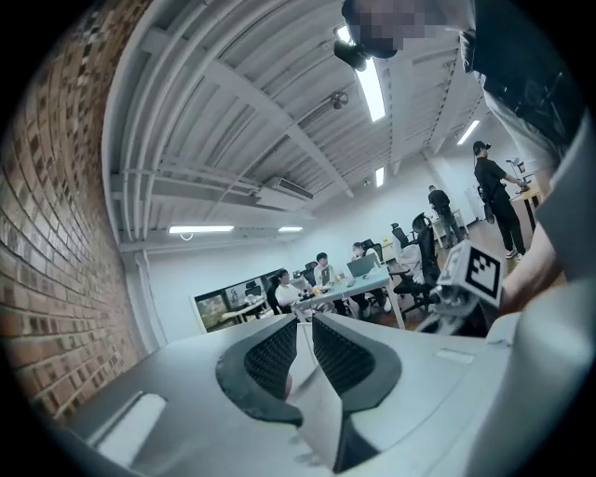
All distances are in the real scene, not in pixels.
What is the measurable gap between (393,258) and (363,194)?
92.97 inches

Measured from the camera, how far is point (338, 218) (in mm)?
4947

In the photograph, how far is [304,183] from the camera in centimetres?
340.2

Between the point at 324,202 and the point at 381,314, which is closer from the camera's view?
the point at 381,314

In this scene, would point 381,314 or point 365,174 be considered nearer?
point 381,314

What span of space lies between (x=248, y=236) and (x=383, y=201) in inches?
175.71

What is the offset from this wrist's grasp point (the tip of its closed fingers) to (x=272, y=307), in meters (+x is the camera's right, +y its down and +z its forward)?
(-0.495, 1.045, 2.017)

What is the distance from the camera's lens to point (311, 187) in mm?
3697

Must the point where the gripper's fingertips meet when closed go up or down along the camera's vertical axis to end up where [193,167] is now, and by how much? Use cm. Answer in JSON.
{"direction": "up", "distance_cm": 107.3}

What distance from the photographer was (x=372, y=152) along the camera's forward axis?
2.989 metres

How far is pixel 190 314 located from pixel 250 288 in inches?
67.76

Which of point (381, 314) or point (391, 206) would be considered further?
point (391, 206)

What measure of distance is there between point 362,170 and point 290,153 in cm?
256.1

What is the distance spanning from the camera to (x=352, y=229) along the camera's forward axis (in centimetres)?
470.9

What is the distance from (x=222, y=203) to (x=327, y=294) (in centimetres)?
226.3

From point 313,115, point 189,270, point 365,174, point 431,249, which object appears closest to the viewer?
point 431,249

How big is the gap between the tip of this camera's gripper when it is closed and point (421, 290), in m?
1.739

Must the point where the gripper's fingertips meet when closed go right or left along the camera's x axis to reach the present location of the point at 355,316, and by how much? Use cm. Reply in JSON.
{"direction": "right", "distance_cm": 89.3}

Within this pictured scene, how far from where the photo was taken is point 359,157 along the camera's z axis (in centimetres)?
307.6

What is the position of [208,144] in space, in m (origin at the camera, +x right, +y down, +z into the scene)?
(-1.244, -1.264, 1.439)

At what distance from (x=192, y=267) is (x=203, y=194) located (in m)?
2.046

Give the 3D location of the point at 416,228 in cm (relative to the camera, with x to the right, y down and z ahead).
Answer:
(117.2, -12.0, 120.8)

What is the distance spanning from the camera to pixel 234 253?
162.35 inches

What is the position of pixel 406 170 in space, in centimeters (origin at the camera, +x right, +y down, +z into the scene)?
(349.5, -233.8, 380.8)

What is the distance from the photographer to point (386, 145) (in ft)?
9.315

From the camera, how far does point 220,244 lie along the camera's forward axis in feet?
10.592

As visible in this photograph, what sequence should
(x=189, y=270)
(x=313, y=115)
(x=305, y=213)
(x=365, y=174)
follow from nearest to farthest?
(x=313, y=115) < (x=189, y=270) < (x=365, y=174) < (x=305, y=213)
